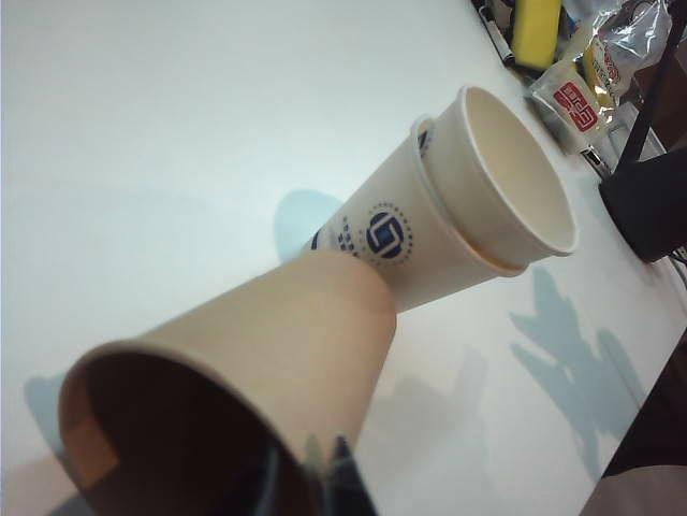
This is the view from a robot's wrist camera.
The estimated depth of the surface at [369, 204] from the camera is 0.198 metres.
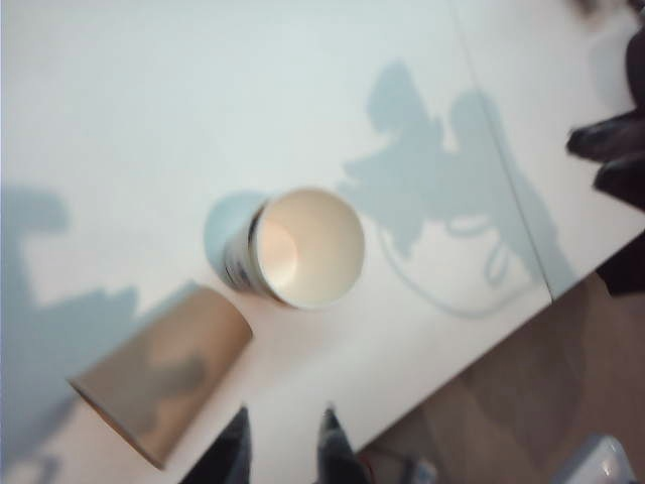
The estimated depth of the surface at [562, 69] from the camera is 0.555 metres.
